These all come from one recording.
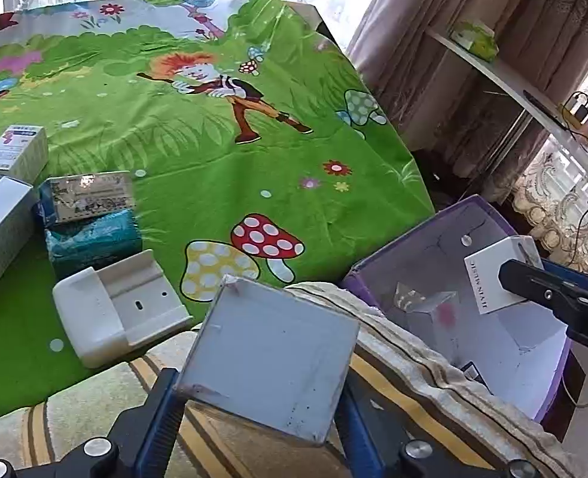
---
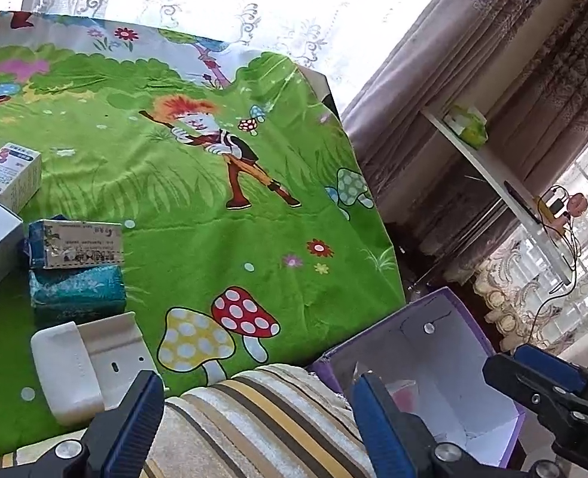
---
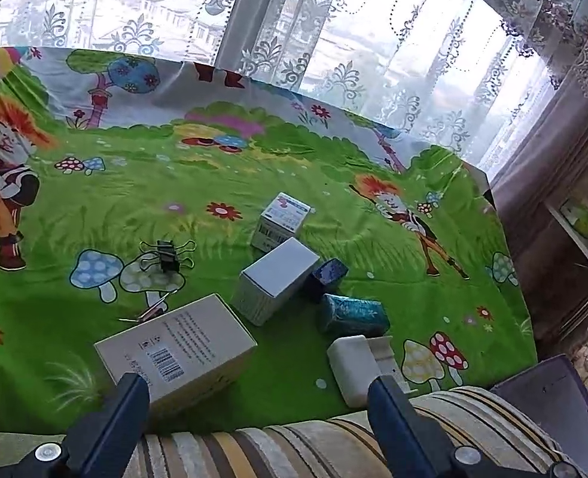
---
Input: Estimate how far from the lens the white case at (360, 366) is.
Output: About 295 millimeters
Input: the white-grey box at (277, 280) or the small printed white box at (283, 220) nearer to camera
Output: The white-grey box
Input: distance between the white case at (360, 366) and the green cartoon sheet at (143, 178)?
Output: About 323 millimeters
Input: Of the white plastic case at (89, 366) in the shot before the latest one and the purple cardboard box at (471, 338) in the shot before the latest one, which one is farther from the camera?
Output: The purple cardboard box
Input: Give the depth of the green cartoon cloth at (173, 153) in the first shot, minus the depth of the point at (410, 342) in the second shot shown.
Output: -216 millimeters
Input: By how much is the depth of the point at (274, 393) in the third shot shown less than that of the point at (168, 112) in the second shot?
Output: 218 millimeters
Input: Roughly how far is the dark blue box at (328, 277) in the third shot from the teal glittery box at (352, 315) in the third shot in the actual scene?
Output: About 50 millimeters
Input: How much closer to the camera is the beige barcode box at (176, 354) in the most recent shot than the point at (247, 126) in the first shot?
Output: 216 millimeters
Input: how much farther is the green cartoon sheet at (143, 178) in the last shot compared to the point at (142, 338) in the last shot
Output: About 210 millimeters
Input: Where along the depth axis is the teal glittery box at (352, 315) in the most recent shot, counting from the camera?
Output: About 334 millimeters
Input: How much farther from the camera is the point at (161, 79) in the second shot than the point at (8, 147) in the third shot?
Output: 211 millimeters
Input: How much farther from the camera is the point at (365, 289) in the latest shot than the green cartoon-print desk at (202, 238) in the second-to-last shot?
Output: 73 millimeters
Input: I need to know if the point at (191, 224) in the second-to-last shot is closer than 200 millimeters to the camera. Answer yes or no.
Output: No
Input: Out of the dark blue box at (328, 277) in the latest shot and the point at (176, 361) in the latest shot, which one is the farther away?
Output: The dark blue box at (328, 277) in the latest shot
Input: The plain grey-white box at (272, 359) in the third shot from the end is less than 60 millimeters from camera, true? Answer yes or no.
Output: No
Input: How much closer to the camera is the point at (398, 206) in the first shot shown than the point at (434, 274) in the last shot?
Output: 108 millimeters
